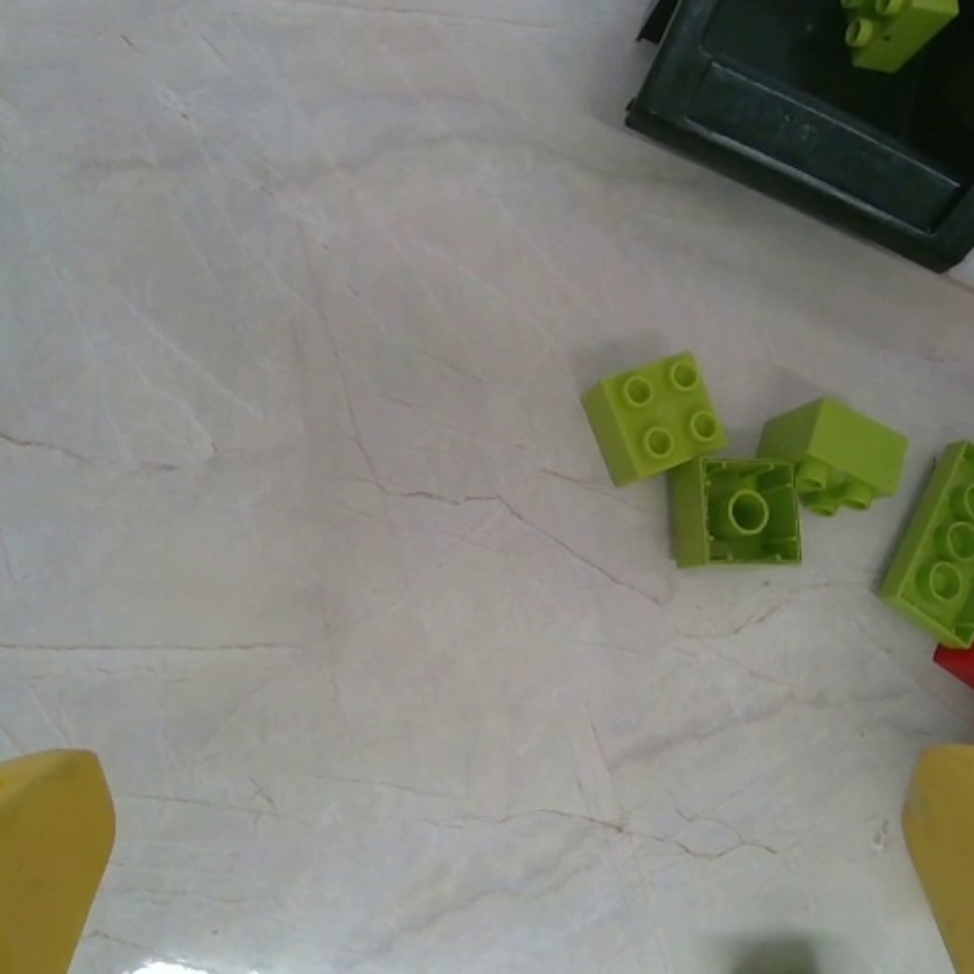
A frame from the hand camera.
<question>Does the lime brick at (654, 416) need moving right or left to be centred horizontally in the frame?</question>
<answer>left</answer>
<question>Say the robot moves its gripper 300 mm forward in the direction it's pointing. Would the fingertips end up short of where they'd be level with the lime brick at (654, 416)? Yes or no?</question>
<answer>no</answer>
